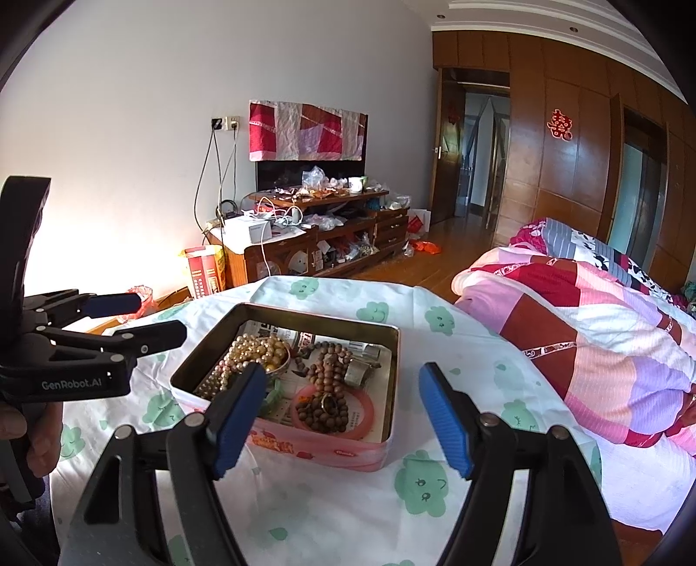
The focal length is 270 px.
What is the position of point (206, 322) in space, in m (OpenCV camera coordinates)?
(-0.181, 0.036, 0.330)

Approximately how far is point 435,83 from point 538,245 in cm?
261.6

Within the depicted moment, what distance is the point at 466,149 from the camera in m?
3.30

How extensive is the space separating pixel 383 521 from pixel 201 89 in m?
1.71

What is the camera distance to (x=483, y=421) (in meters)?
0.07

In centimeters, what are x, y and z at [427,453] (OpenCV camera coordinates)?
(7.7, 13.7, 19.5)

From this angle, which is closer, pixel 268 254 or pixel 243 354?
pixel 243 354

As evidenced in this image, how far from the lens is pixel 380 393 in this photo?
25.1 centimetres

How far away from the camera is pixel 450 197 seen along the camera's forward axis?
332.5 centimetres

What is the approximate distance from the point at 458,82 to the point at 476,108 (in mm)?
906

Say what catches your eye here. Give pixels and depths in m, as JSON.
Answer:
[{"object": "white cloth", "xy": [456, 492], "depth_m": 0.156}, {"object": "pink square tin", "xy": [322, 451], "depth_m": 0.176}]

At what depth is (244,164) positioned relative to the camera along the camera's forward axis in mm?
1360

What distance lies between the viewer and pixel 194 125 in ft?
3.45

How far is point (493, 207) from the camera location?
3.66 metres

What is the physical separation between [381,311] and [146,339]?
306mm

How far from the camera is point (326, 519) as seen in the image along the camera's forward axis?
14.5cm

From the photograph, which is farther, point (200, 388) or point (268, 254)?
point (268, 254)

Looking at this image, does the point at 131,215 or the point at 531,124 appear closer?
the point at 131,215
